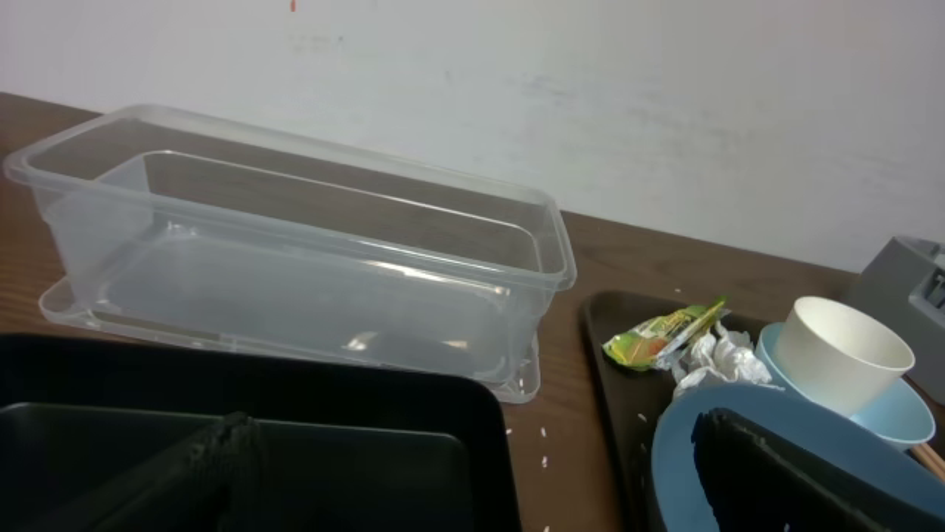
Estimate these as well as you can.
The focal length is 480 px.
The small yellow-green snack wrapper near 641,348 lies roughly 12.5 in from the fingertips.
The horizontal and vertical correction to target the black tray near 386,438 is 2.0 in left and 5.5 in down.
For the fingers to line up with the cup near 842,355, the hand should shift 9.3 in right.
Looking through the camera, the black tray near 386,438 is about 10.9 in away.
Counting only the direction the gripper points, the cup near 842,355 is ahead of the jaw tips by 7.1 in.
